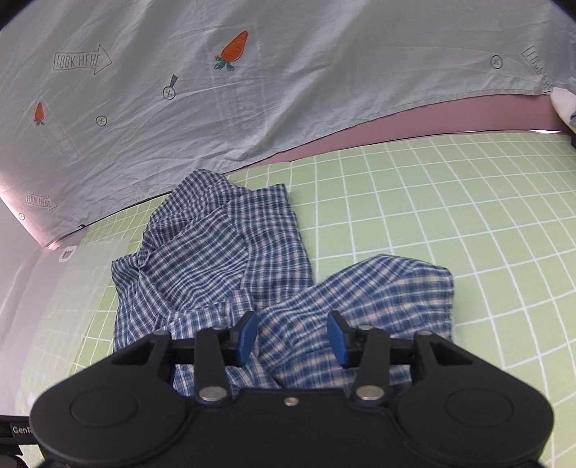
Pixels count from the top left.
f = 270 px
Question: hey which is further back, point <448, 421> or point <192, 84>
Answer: Point <192, 84> is the farther one.

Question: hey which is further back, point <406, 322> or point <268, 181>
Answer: Point <268, 181> is the farther one.

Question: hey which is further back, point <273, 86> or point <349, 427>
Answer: Point <273, 86> is the farther one.

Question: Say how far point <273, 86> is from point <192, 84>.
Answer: The distance is about 5.1 inches.

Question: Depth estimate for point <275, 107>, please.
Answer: It's 14.6 inches away.

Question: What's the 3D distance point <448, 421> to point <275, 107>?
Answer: Looks like 16.6 inches.

